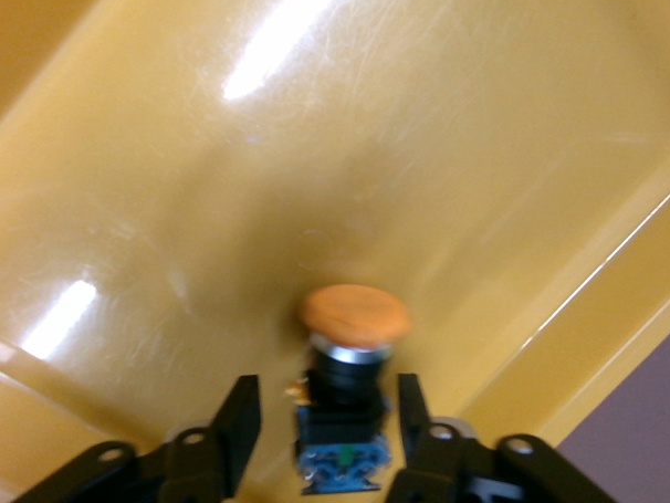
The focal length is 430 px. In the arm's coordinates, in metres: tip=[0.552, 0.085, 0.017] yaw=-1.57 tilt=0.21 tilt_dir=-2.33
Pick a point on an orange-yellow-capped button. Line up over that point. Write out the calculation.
Orange-yellow-capped button: at (354, 314)
Going straight down, the gripper lands at: (328, 395)
Error right in the picture ≈ 0.010 m
Error up in the picture ≈ 0.034 m
Picture right, in the arm's axes = (cos(yaw), sin(yaw)) = (cos(-1.57), sin(-1.57)) = (0.001, -1.000)
Picture up, in the arm's axes = (-sin(yaw), cos(yaw)) = (1.000, 0.001)
Move = error right × picture right + error up × picture up = 0.010 × (0.001, -1.000) + 0.034 × (1.000, 0.001) = (0.034, -0.010) m
New position = tip + move = (0.552, 0.085) + (0.034, -0.010) = (0.586, 0.075) m
Length of the move = √(0.034² + (-0.010)²) = 0.035 m
Lined up before the move (within 0.02 m)? 0.035 ≥ 0.02, so no
